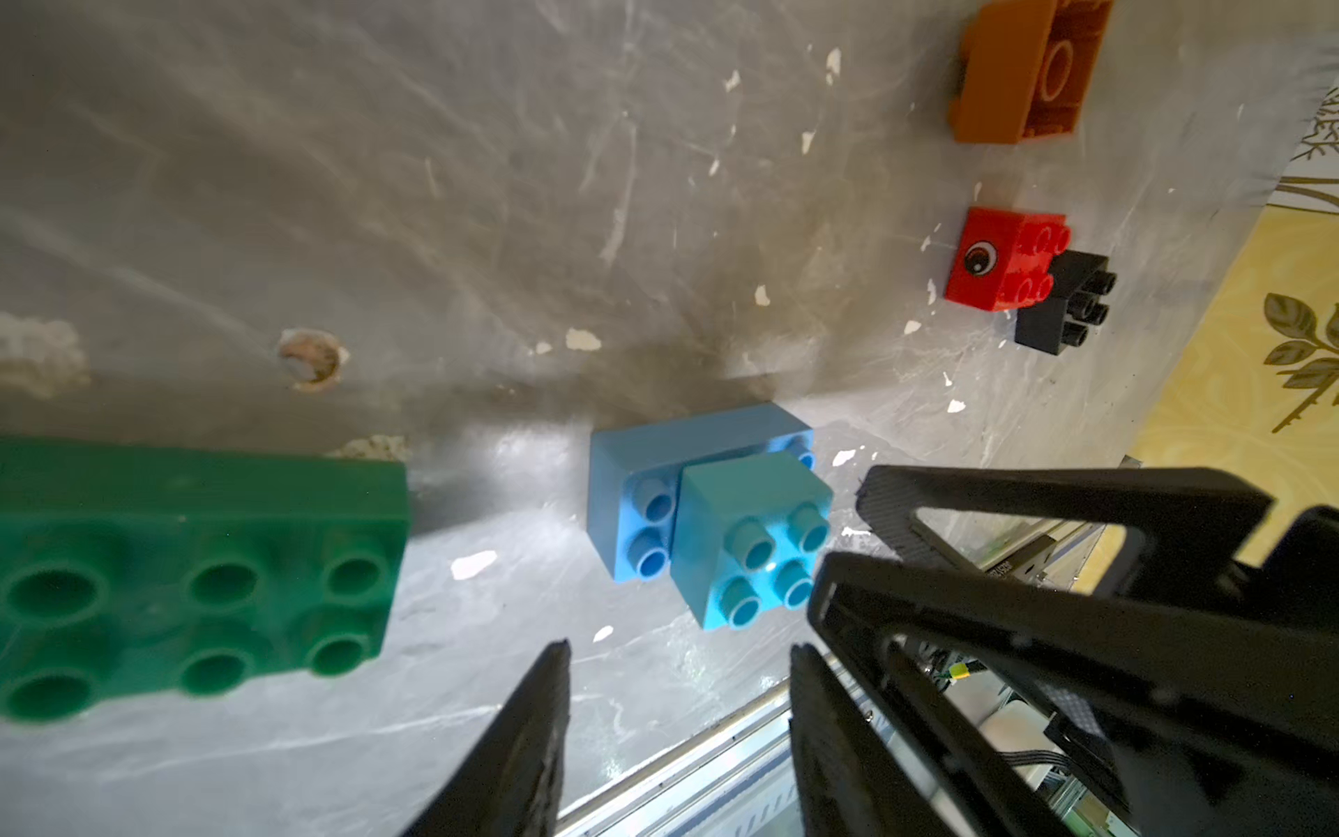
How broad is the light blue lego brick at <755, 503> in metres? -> Around 0.035m
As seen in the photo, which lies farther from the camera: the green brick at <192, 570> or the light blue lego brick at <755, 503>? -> The light blue lego brick
